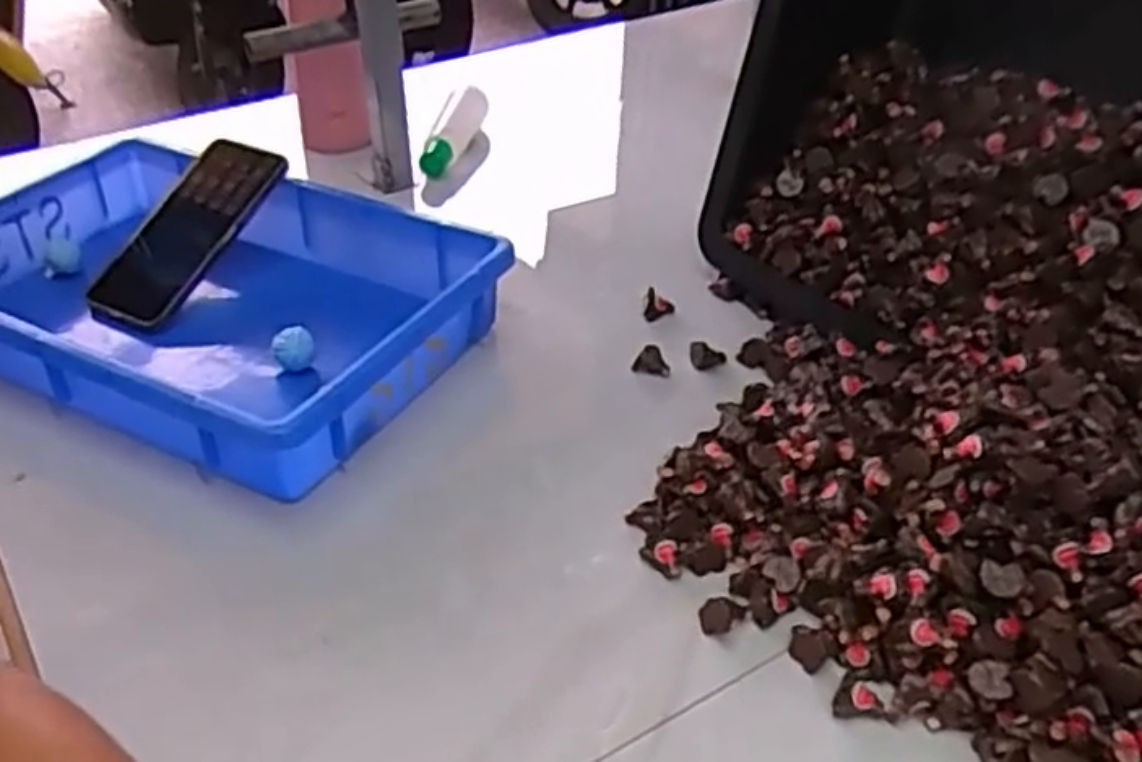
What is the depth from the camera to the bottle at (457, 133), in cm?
94.5
